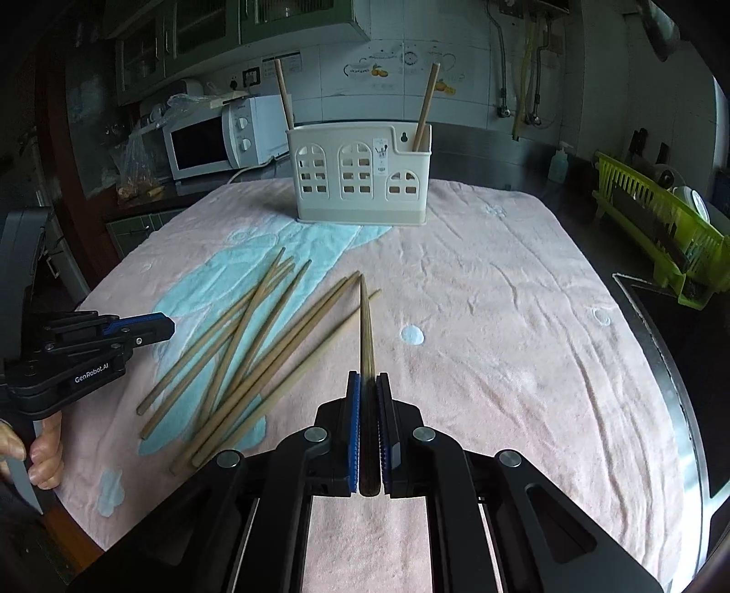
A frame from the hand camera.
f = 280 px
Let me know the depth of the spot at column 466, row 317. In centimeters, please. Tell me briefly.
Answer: The spot at column 466, row 317 is at a depth of 24.6 centimeters.
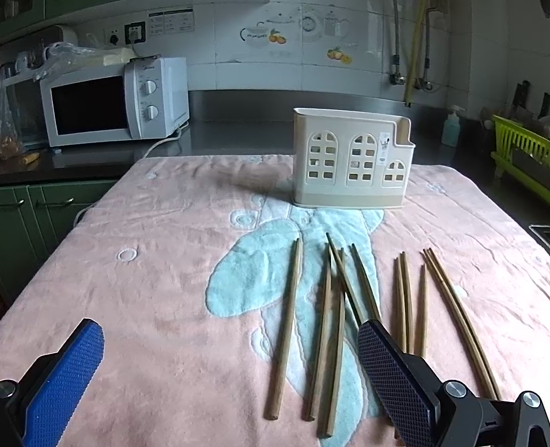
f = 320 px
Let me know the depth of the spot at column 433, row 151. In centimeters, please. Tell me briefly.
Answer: The spot at column 433, row 151 is at a depth of 96.5 centimeters.
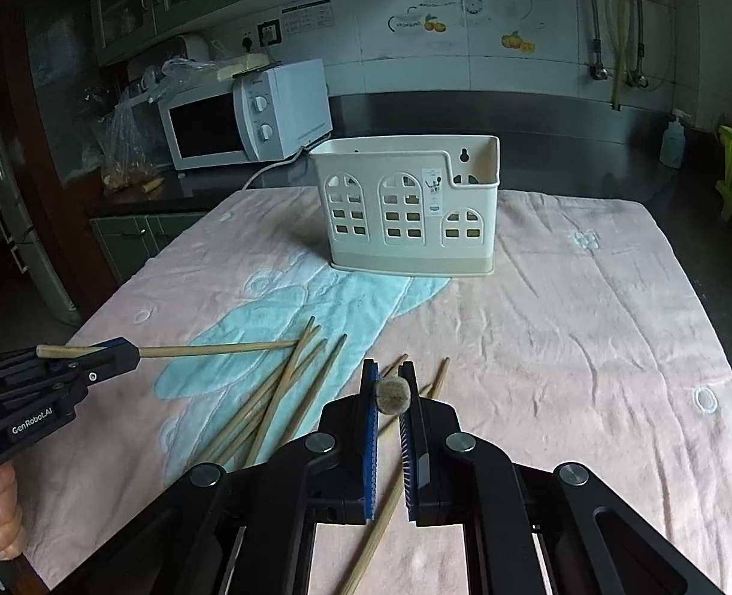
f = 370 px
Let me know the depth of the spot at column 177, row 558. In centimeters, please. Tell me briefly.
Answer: The spot at column 177, row 558 is at a depth of 4.7 centimeters.
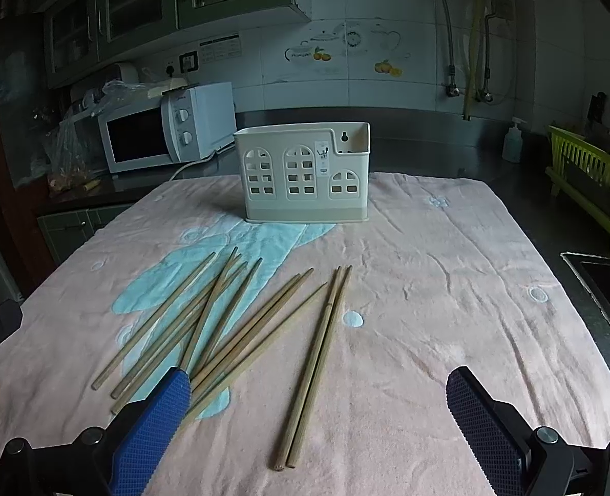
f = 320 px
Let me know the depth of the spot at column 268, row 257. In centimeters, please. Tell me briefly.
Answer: The spot at column 268, row 257 is at a depth of 40.8 centimeters.
